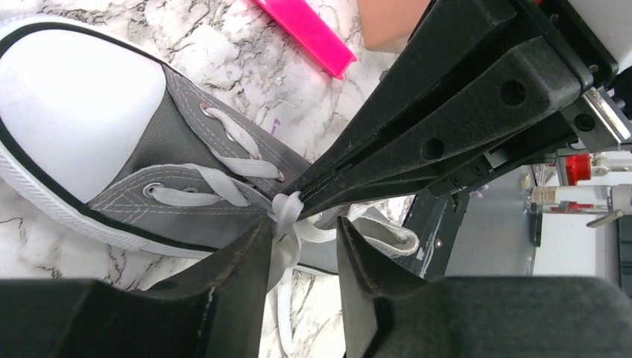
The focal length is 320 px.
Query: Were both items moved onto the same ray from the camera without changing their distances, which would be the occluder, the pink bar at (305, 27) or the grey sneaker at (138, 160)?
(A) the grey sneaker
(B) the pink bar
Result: A
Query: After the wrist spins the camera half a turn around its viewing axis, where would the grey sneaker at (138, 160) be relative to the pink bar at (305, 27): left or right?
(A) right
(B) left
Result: A
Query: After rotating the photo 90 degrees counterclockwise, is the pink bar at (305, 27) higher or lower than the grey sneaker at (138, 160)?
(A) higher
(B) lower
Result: A
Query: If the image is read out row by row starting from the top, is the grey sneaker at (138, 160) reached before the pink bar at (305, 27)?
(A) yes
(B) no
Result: B
